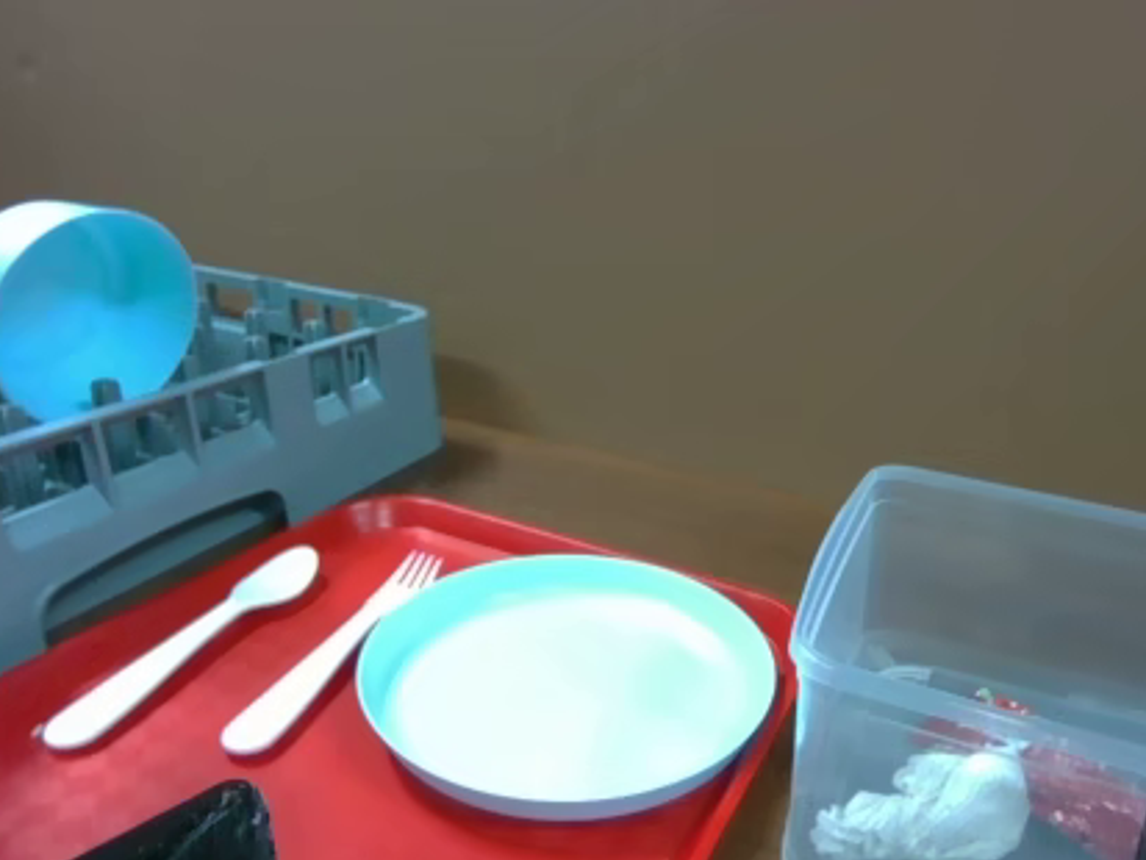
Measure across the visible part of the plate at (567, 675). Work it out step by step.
Actual size ≈ 17.7 cm
Edge pixels: (359, 688), (772, 688)
Apparent size = 772 - 359 = 413 px
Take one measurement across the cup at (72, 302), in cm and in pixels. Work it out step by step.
Actual size ≈ 9.4 cm
Edge pixels: (42, 200), (95, 378)
Apparent size = √((95 - 42)² + (378 - 200)²) = 186 px
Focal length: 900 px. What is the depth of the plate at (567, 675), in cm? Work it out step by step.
Distance = focal length · actual size / apparent size = 900 · 17.7 / 413 = 38.6 cm
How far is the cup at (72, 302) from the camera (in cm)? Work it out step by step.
Distance = focal length · actual size / apparent size = 900 · 9.4 / 186 = 45.5 cm
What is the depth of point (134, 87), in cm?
71.0
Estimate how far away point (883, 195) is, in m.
0.54
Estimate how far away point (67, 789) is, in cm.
33.1
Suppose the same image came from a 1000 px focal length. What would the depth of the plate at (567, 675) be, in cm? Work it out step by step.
Distance = focal length · actual size / apparent size = 1000 · 17.7 / 413 = 42.9 cm
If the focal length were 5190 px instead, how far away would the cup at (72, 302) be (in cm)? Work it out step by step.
Distance = focal length · actual size / apparent size = 5190 · 9.4 / 186 = 262.3 cm
